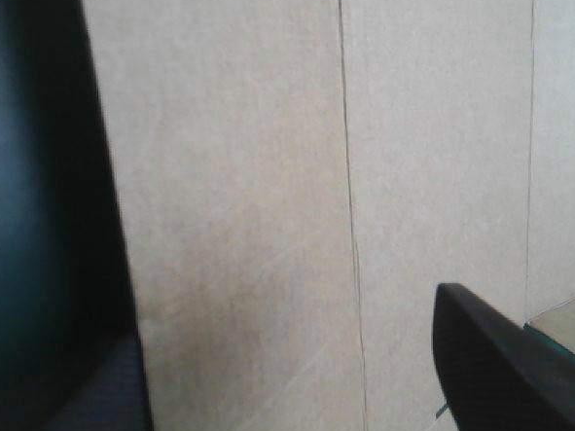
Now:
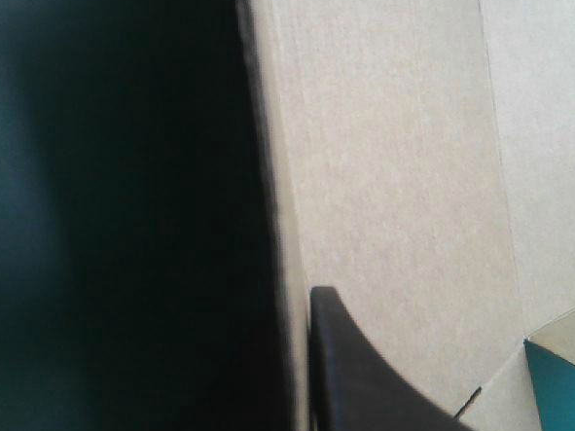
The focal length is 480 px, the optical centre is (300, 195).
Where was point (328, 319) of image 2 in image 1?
on the gripper
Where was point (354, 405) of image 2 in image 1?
on the gripper
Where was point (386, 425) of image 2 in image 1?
on the gripper
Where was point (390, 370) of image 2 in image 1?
on the gripper
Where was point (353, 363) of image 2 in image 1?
on the gripper
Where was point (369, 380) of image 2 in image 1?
on the gripper
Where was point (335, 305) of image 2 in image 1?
on the gripper
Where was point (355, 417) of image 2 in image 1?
on the gripper
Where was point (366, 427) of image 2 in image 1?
on the gripper
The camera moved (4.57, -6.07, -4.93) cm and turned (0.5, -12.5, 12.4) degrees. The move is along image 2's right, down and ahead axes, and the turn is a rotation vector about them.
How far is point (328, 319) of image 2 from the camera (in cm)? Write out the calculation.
In image 1: it moves with the camera, so can't triangulate
Estimated depth ≈ 9.7 cm
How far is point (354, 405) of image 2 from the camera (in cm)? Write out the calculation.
In image 1: it moves with the camera, so can't triangulate
Estimated depth ≈ 6.9 cm
